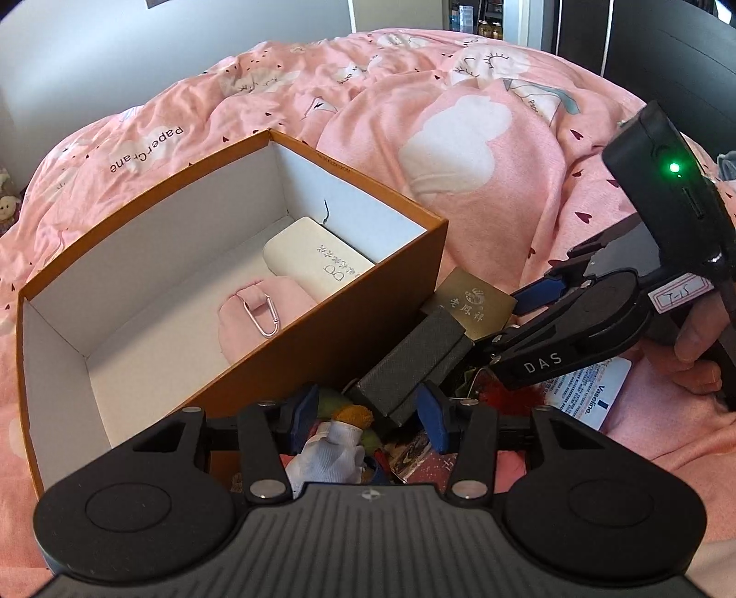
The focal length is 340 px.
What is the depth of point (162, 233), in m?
0.28
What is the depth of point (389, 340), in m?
0.24
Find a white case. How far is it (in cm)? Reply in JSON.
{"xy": [318, 265], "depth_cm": 29.7}
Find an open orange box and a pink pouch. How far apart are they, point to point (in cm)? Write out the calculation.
Open orange box: pixel (322, 331), depth: about 16.9 cm
Pink pouch: pixel (258, 318), depth: about 25.6 cm
Difference in the image plane: about 6.3 cm
Depth difference = 25.6 - 16.9 = 8.7 cm
Total distance = sqrt(difference in the image plane^2 + depth difference^2) = sqrt(6.3^2 + 8.7^2) = 10.7 cm
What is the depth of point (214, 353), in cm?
27.6
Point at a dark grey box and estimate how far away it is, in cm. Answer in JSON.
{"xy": [410, 368], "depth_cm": 18.7}
